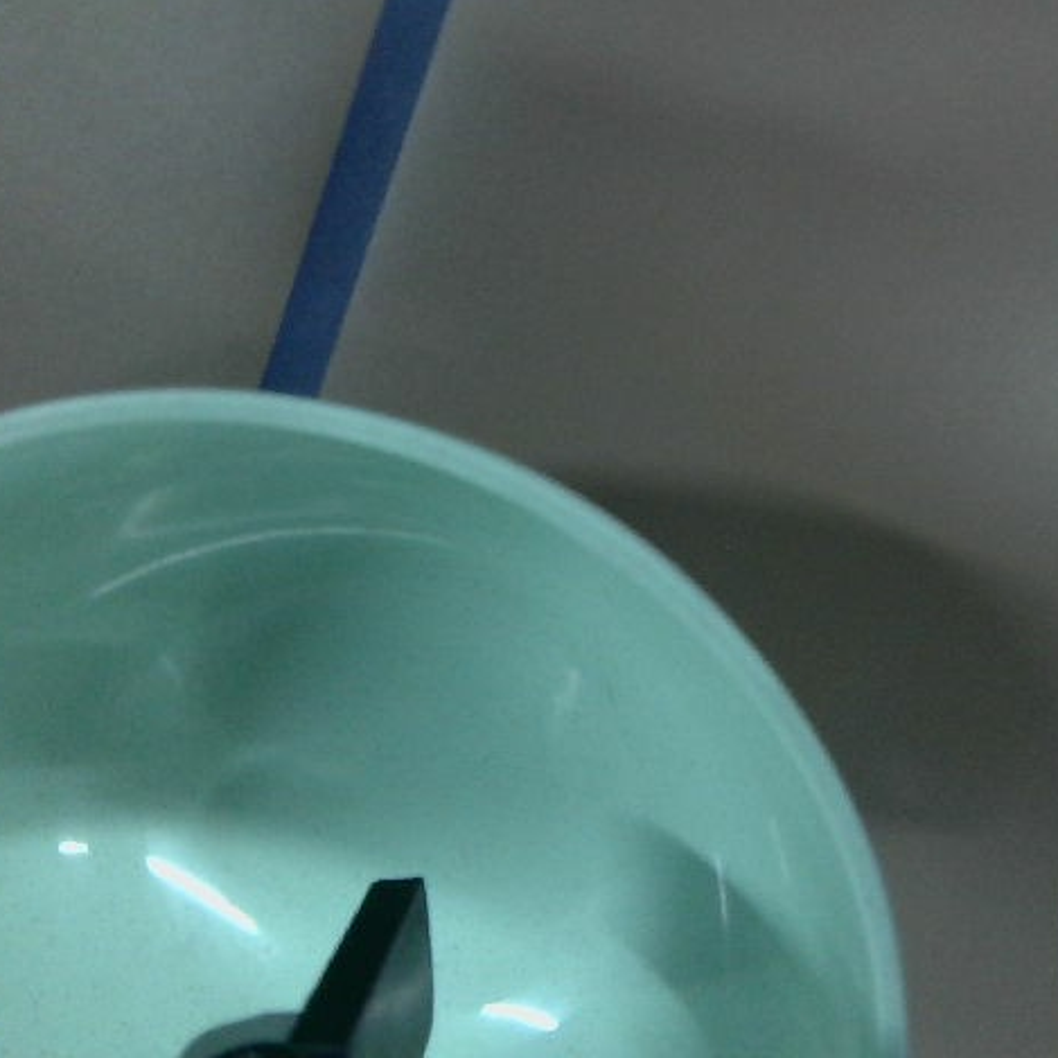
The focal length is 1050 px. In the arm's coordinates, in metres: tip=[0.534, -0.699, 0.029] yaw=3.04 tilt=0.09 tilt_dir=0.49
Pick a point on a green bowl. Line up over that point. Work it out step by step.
Green bowl: at (276, 653)
Where the gripper would land: (741, 811)
Offset right in the picture ≈ -0.083 m
Offset up in the picture ≈ 0.031 m
Picture right, in the arm's axes = (cos(yaw), sin(yaw)) = (cos(3.04), sin(3.04)) = (-0.995, 0.101)
Picture up, in the arm's axes = (-sin(yaw), cos(yaw)) = (-0.101, -0.995)
Move = offset right * picture right + offset up * picture up = -0.083 * (-0.995, 0.101) + 0.031 * (-0.101, -0.995) = (0.079, -0.039) m
Goal = tip + move = (0.534, -0.699) + (0.079, -0.039) = (0.613, -0.738) m
Length of the move = sqrt(0.079^2 + (-0.039)^2) = 0.088 m
Lined up to begin with (within 0.02 m)? 0.088 >= 0.02, so no
